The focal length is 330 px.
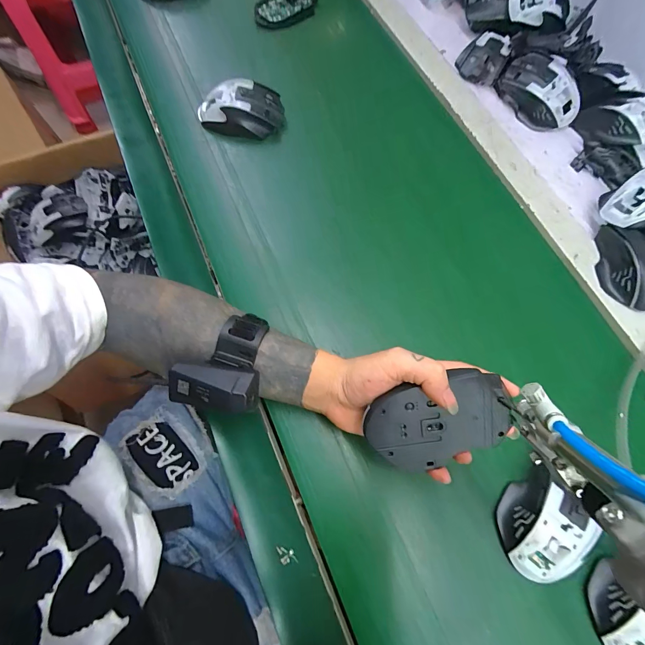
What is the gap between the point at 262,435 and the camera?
12.50 inches

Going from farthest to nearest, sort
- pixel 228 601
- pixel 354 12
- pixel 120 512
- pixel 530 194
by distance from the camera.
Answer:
pixel 354 12
pixel 530 194
pixel 228 601
pixel 120 512

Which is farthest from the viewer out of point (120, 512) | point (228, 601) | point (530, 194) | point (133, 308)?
point (530, 194)

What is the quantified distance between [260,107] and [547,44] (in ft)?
1.485

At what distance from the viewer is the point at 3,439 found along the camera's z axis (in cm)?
23.9

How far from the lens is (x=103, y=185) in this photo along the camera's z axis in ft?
2.088

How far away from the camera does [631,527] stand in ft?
0.345

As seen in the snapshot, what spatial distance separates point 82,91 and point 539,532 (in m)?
1.793

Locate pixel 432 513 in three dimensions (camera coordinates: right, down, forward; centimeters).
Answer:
(10.6, 18.4, 31.4)

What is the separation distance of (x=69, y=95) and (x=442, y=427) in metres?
1.770

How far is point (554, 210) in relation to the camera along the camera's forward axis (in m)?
0.433

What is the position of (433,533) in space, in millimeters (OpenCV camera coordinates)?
(104, 199, 307)

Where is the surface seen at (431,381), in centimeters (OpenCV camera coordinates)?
(7.7, 4.2, 23.1)

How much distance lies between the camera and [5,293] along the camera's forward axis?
226 millimetres

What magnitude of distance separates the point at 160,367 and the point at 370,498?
0.765 ft

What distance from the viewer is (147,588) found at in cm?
32.4

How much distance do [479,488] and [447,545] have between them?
6.1cm

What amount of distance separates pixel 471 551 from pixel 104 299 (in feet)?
1.308

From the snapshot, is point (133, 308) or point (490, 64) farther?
point (490, 64)

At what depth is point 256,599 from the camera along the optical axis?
396mm

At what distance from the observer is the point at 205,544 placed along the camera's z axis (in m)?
0.400

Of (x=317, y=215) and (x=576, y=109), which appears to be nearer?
(x=576, y=109)
